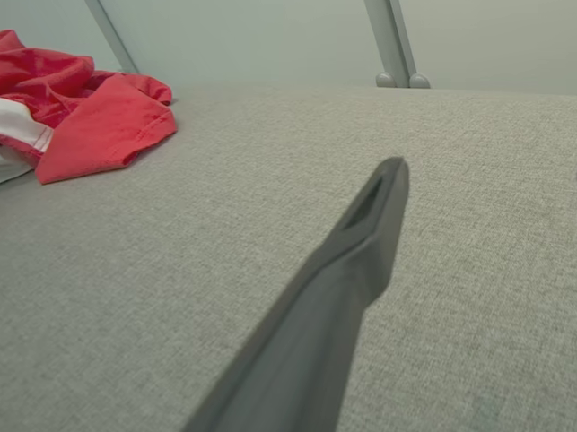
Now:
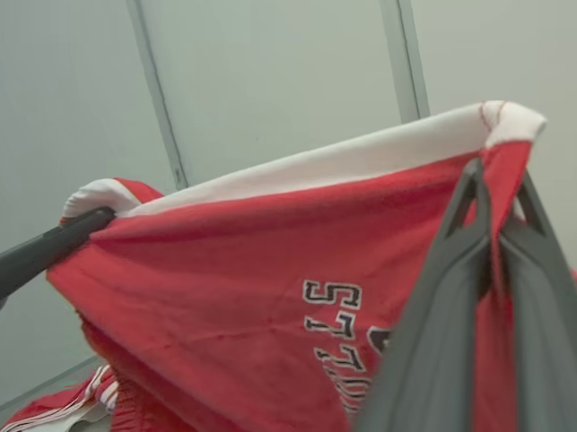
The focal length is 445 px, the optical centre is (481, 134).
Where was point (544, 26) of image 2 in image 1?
out of view
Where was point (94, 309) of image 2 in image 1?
moved
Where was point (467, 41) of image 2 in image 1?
out of view
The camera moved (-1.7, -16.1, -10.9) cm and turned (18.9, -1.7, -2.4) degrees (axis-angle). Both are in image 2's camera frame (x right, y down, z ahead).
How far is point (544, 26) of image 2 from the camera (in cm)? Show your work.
Same point in image 1: out of view, so can't triangulate
Depth ~ 47.0 cm
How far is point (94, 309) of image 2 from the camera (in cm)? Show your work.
Same point in image 1: it moved, so can't triangulate
Depth ~ 20.6 cm
